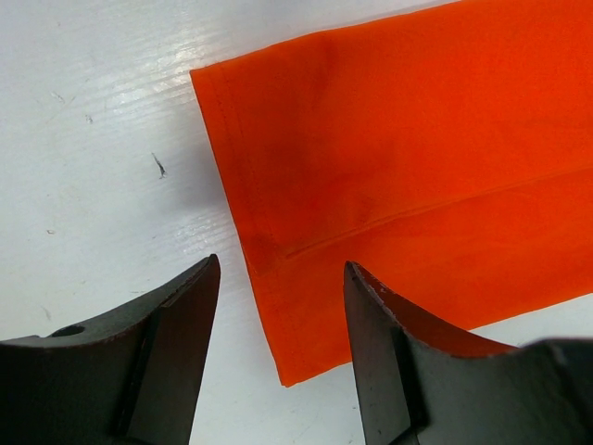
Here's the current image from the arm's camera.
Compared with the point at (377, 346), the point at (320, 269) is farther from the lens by 13.9cm.
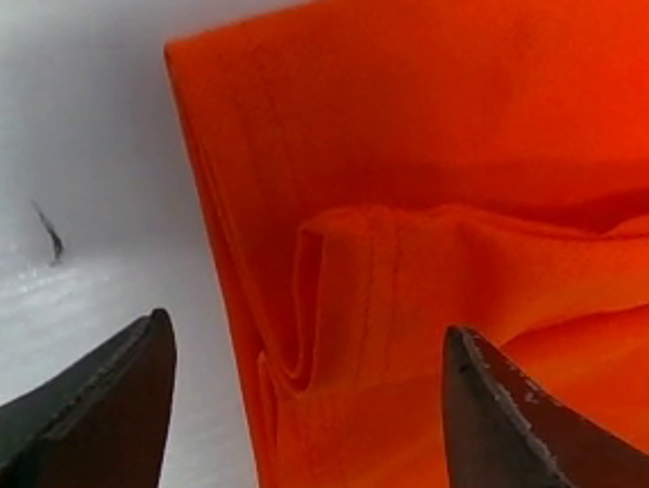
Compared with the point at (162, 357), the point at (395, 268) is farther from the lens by 3.7cm.
